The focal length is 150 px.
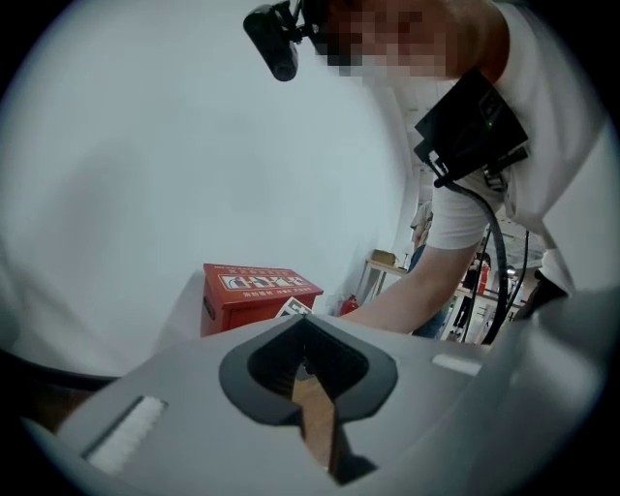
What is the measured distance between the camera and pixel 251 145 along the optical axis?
38.6cm

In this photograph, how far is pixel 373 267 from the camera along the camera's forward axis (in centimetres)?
131.2

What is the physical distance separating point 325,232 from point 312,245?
10.8 centimetres

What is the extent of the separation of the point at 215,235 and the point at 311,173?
449 mm

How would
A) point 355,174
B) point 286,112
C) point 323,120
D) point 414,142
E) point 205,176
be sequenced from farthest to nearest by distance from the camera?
point 414,142
point 355,174
point 323,120
point 286,112
point 205,176

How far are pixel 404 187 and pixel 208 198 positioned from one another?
283.6 centimetres

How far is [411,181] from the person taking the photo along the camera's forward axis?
2.343m

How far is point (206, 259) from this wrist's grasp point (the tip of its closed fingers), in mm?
396

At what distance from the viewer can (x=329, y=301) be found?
956 millimetres

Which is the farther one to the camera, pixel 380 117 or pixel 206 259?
pixel 380 117

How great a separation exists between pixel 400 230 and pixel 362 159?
1.897m

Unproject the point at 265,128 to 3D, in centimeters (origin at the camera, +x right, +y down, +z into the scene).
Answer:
(-14.9, -39.7, 39.9)

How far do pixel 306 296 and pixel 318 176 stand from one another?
509 millimetres

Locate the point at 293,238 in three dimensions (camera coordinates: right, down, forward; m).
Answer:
(-0.072, -0.033, 0.595)

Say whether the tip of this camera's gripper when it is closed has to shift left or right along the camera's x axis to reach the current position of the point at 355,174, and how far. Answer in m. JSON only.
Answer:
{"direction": "right", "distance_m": 0.274}

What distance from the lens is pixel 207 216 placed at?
34.9 centimetres

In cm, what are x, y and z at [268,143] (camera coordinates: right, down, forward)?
(-14.0, -34.6, 42.2)

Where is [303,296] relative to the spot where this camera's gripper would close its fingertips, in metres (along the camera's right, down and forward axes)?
(-0.029, 0.095, 0.309)

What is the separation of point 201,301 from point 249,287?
0.202 meters

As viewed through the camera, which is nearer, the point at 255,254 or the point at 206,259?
the point at 206,259

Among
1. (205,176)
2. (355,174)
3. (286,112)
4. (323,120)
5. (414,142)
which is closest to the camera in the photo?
(205,176)

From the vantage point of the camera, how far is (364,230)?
3.751 ft

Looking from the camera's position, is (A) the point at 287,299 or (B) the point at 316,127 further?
(B) the point at 316,127

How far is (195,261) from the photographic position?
0.342 m

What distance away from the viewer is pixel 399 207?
213.5 cm

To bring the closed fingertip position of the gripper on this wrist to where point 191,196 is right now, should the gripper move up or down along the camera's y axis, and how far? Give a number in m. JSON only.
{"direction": "up", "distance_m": 0.185}

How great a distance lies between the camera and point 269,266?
1.762 feet
